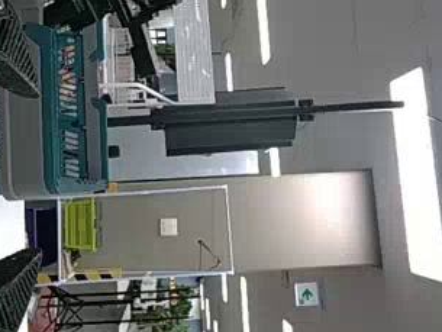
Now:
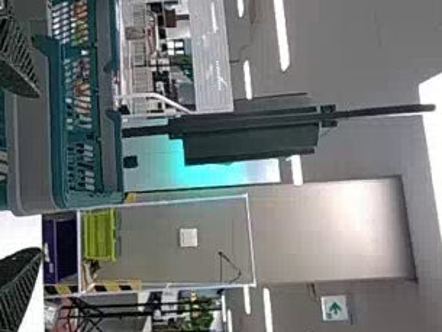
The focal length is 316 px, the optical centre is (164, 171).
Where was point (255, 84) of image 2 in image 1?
[236, 77]
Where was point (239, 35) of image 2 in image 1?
[221, 27]
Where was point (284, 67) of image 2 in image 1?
[265, 61]
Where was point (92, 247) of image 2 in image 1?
[72, 236]
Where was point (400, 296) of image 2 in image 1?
[366, 282]
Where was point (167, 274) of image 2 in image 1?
[147, 263]
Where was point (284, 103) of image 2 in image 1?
[264, 96]
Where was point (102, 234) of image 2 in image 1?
[82, 223]
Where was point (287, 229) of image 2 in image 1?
[264, 219]
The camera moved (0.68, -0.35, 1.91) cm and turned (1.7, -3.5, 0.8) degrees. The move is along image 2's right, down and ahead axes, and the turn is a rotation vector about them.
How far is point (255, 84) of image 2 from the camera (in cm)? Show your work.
In image 1: (236, 77)
Lens distortion: small
Without the rotation = (236, 77) rotated by (-1.7, 3.5, -0.8) degrees = (255, 85)
Shift in y = 85 - 84 = 1 px, too small to triangulate
Estimated depth: about 598.1 cm
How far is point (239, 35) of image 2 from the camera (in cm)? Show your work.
In image 1: (221, 27)
Lens distortion: small
Without the rotation = (221, 27) rotated by (-1.7, 3.5, -0.8) degrees = (238, 36)
Shift in x = 238 - 239 = -1 px, too small to triangulate
Estimated depth: about 702.9 cm
